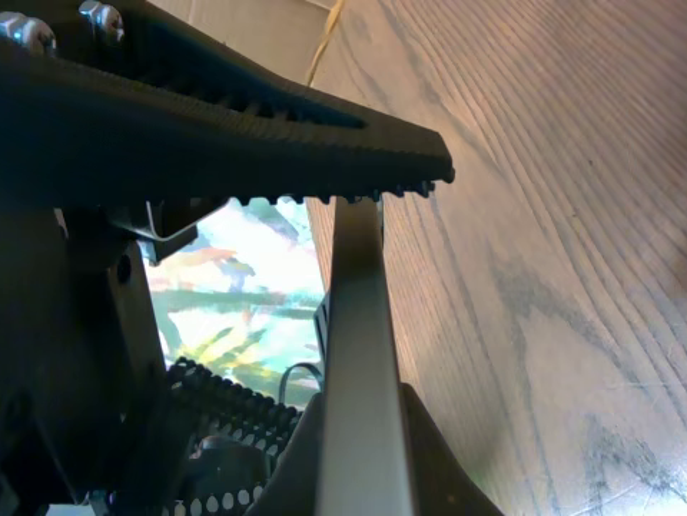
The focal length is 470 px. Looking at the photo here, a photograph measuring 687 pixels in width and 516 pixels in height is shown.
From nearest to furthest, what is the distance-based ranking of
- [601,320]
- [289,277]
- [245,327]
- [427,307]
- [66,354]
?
[66,354]
[601,320]
[427,307]
[289,277]
[245,327]

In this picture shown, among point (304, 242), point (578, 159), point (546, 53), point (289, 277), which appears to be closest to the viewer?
point (578, 159)

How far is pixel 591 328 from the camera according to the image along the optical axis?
0.739 ft

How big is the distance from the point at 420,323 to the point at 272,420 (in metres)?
0.23

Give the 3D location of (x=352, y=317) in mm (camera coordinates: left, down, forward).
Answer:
(-2, 11, 85)

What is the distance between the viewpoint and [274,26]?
0.63 meters

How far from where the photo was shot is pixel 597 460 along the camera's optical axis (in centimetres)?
21.4

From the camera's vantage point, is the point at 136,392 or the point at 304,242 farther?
the point at 304,242

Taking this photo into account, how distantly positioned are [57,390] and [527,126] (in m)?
0.27

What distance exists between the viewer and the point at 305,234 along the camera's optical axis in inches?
36.97

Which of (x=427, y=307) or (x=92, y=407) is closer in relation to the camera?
(x=92, y=407)

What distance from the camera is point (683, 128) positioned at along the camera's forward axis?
19.8cm

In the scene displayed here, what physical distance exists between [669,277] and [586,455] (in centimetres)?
9.2

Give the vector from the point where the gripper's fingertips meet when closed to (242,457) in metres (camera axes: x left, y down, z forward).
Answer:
(0.029, 0.023, 0.039)

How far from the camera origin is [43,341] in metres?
0.10

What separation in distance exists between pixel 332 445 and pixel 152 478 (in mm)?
84

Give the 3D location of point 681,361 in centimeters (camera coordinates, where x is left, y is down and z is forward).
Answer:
(-13.8, 4.2, 18.7)

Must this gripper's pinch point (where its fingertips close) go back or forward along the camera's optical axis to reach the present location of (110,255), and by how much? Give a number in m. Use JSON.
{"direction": "forward", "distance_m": 0.020}

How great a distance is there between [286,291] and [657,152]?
0.90 metres

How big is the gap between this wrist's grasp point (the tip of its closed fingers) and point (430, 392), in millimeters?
255

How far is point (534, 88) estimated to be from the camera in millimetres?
281

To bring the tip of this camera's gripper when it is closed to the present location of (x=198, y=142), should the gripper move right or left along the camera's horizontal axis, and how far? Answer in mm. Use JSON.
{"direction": "left", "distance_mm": 17}

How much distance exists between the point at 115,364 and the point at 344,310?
0.237ft

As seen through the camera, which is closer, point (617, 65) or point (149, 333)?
point (149, 333)

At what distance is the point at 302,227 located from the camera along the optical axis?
92.5cm

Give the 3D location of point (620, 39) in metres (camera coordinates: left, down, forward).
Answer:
(-0.140, -0.110, 0.231)

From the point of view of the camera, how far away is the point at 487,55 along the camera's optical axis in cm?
32.5
